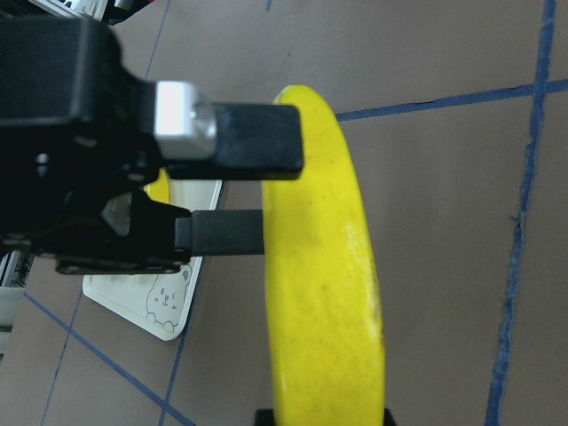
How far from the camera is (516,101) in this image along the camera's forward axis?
342 mm

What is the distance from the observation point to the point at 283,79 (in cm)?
57.1

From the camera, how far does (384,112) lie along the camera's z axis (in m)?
0.43

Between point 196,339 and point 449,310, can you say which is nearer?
point 449,310

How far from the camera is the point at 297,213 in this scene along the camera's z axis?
13.7 centimetres

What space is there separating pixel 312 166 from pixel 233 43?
2.029ft

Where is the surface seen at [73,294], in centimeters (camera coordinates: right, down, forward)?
(-45.2, 17.6, 87.5)

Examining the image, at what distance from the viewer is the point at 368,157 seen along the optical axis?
43.2cm

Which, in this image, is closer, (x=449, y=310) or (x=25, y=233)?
(x=25, y=233)

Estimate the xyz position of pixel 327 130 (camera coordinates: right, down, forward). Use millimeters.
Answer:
(16, -31, 156)

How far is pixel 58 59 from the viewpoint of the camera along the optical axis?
0.347 ft

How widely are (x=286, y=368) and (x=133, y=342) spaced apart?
606 mm

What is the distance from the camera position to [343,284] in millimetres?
130

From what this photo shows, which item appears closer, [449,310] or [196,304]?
[449,310]

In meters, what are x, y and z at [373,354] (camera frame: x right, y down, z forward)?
(0.027, 0.044, 0.125)

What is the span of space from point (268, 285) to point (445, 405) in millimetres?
255

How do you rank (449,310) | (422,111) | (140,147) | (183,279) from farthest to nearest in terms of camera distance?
(183,279) → (422,111) → (449,310) → (140,147)

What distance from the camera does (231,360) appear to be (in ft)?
1.61

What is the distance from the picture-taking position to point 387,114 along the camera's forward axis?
1.410 feet

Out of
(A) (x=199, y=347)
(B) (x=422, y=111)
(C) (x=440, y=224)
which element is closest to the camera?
(C) (x=440, y=224)

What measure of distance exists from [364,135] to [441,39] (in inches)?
4.68

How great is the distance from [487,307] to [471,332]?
0.02 metres

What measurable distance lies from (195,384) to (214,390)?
39 mm
